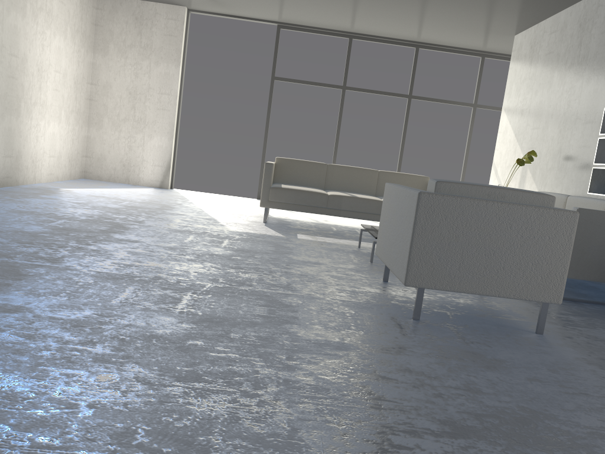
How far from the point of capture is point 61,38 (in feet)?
20.3

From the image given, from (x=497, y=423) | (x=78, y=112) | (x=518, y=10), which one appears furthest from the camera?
(x=78, y=112)

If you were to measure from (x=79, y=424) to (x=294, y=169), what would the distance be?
15.1 ft

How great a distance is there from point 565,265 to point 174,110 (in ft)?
19.7

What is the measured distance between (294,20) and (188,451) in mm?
6824

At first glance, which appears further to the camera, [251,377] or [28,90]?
[28,90]

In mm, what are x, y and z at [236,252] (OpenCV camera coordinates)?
(-438, 171, 3482)

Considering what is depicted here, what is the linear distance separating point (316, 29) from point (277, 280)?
5447mm

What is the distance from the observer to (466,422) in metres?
1.47

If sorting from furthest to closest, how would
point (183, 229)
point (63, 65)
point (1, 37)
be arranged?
point (63, 65) → point (1, 37) → point (183, 229)

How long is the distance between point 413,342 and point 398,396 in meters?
0.55

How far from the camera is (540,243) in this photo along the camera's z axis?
2.39m

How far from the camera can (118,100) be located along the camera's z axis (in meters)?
7.25

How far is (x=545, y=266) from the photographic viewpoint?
94.6 inches

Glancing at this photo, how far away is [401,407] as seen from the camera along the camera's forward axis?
152 centimetres

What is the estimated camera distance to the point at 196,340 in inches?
72.0

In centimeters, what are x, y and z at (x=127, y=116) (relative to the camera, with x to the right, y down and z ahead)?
(-243, -154, 729)

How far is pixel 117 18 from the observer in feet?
23.3

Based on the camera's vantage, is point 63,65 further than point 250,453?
Yes

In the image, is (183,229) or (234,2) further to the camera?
(234,2)

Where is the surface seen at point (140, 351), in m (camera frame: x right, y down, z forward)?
(-0.52, 0.40, 1.67)

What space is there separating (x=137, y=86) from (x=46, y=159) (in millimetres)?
1740

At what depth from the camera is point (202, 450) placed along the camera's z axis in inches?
46.2
